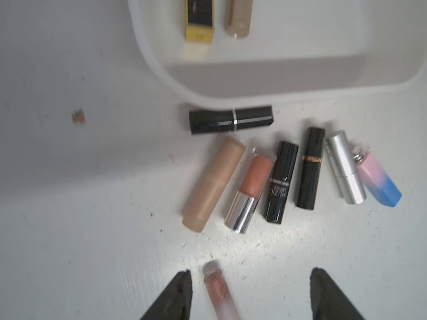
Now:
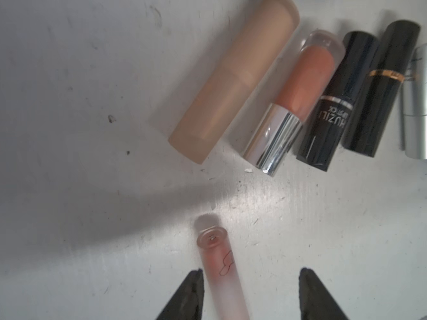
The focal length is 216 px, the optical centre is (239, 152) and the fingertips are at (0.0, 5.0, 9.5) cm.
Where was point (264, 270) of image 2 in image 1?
[253, 297]
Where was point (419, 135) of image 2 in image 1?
[347, 188]
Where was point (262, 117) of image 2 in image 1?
[233, 200]
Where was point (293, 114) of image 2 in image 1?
[250, 196]
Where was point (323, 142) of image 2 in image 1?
[274, 208]
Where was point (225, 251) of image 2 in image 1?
[221, 283]
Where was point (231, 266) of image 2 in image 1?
[226, 294]
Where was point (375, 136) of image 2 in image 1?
[311, 197]
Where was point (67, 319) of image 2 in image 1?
out of view
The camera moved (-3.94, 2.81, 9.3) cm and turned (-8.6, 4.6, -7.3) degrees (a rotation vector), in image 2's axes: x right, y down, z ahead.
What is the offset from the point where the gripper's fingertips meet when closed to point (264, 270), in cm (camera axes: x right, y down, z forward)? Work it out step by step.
Same point in image 1: (253, 297)
Lens distortion: small
Without the rotation = (253, 297) rotated by (8.6, -4.6, 7.3) degrees = (220, 254)
Parallax in x = 220 - 264 = -44 px
Pixels from centre = 220 - 239 = -19 px
Depth = (focal length * move right - pixels from centre * move ahead) / parallax = (216 * (-3.94) - (-19) * 9.3) / (-44) = (-851.04 - (-176.7)) / (-44) = -674.34 / (-44) = 15.3 cm
Right of the camera ≈ 1.7 cm
Down from the camera ≈ 7.8 cm
Offset = (right, down, depth) - fingertips = (1.7, 7.8, 15.3) - (0.0, 5.0, 9.5) = (1.7, 2.8, 5.8) cm
Would closing now pinch that exact spot? no
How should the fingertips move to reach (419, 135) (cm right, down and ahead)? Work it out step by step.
Same point in image 1: (347, 188)
Lens distortion: small
Without the rotation = (347, 188) rotated by (8.6, -4.6, 7.3) degrees = (321, 166)
Parallax in x = 321 - 419 = -98 px
Pixels from centre = 321 - 239 = 82 px
Depth = (focal length * move right - pixels from centre * move ahead) / parallax = (216 * (-3.94) - 82 * 9.3) / (-98) = (-851.04 - 762.6) / (-98) = -1613.64 / (-98) = 16.5 cm
Right of the camera = (x - centre x) * depth / focal length = (419 - 239) * 16.5 / 216 = 13.8 cm
Down from the camera = (y - centre y) * depth / focal length = (135 - 152) * 16.5 / 216 = -1.3 cm
Offset = (right, down, depth) - fingertips = (13.8, -1.3, 16.5) - (0.0, 5.0, 9.5) = (13.8, -6.3, 7.0) cm
Would closing now pinch that exact spot? no
